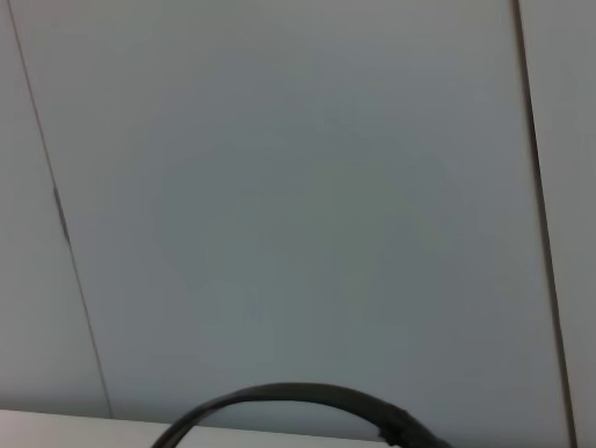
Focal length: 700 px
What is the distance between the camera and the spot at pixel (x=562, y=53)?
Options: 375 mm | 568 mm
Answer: 375 mm
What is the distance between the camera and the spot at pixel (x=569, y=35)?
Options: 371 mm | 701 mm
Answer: 371 mm
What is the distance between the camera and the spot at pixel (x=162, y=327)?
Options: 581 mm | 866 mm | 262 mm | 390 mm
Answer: 581 mm
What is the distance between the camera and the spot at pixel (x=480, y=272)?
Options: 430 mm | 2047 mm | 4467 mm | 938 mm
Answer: 430 mm
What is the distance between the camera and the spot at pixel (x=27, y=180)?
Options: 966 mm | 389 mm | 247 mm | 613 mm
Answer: 613 mm
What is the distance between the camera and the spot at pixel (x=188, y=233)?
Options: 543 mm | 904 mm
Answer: 543 mm
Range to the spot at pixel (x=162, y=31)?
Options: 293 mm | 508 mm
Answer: 508 mm
